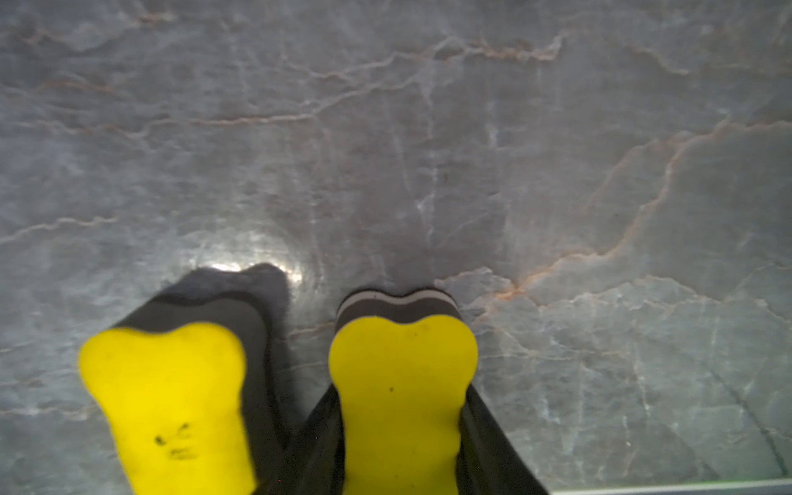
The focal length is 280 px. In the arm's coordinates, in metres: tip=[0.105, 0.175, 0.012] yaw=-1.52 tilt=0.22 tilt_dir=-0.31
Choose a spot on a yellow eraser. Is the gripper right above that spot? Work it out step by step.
Yellow eraser: at (403, 355)
Where the gripper would land: (399, 399)
Error right in the picture ~ 0.000 m
Error up in the picture ~ 0.027 m
Picture right, in the arm's axes = (cos(yaw), sin(yaw)) = (cos(-1.52), sin(-1.52)) = (0.051, -0.999)
Picture up, in the arm's axes = (-sin(yaw), cos(yaw)) = (0.999, 0.051)
Move = error right * picture right + error up * picture up = 0.000 * (0.051, -0.999) + 0.027 * (0.999, 0.051) = (0.027, 0.001) m
Goal = tip + move = (0.105, 0.175) + (0.027, 0.001) = (0.132, 0.176) m
Length of the move = sqrt(0.027**2 + 0.001**2) = 0.027 m
Lined up (within 0.02 m)? 0.027 >= 0.02, so no
